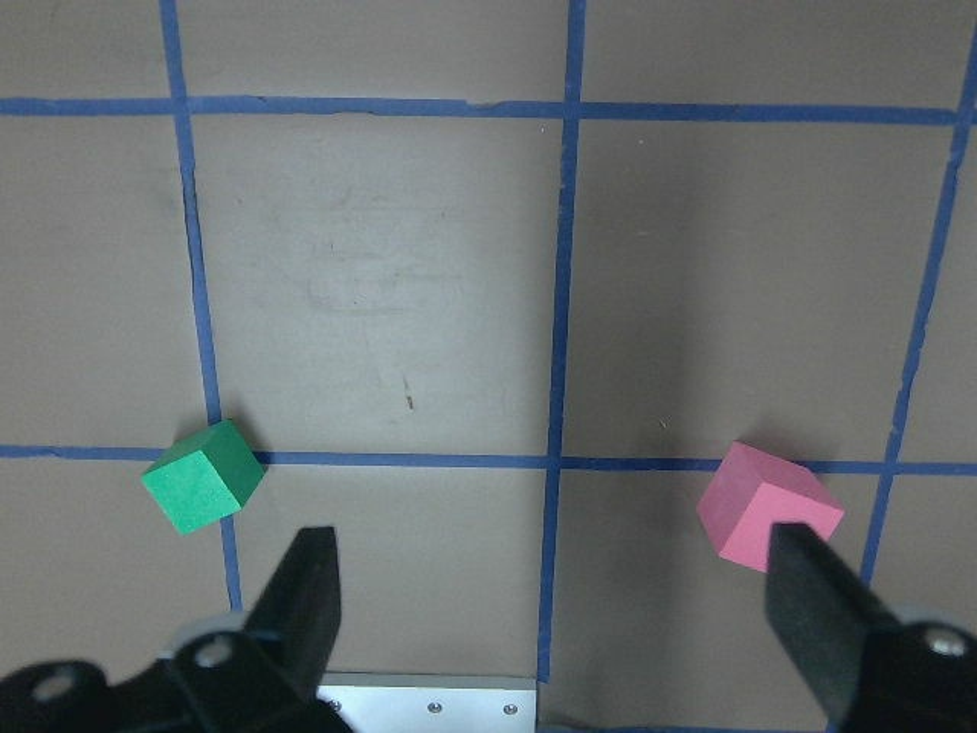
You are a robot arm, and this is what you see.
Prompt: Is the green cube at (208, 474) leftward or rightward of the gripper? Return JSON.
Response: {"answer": "left"}

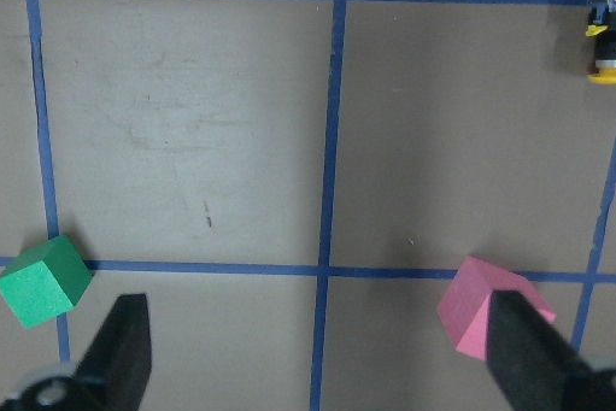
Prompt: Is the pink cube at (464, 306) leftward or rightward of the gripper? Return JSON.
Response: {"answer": "right"}

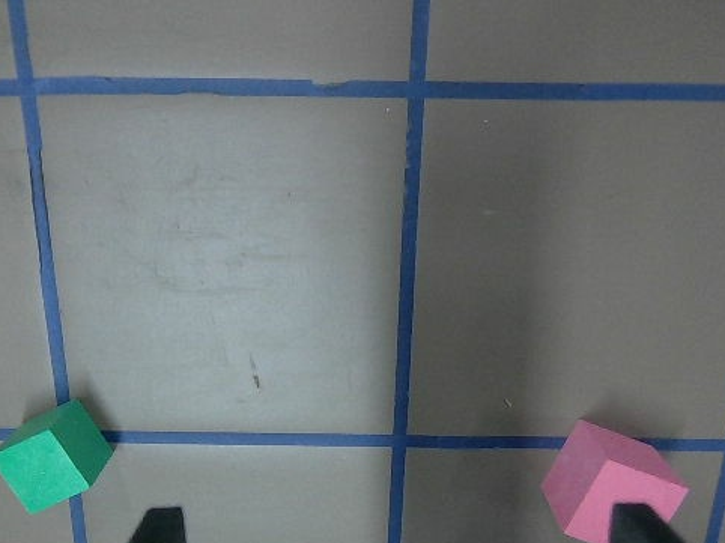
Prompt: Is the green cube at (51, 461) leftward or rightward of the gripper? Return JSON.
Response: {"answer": "left"}

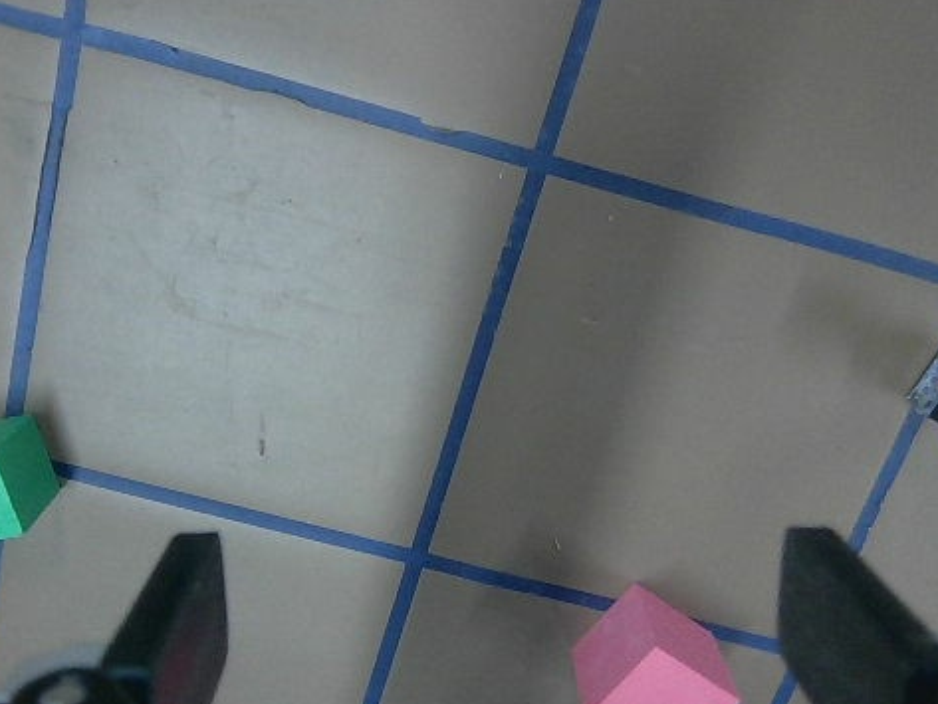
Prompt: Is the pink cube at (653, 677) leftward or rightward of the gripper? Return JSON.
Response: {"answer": "right"}

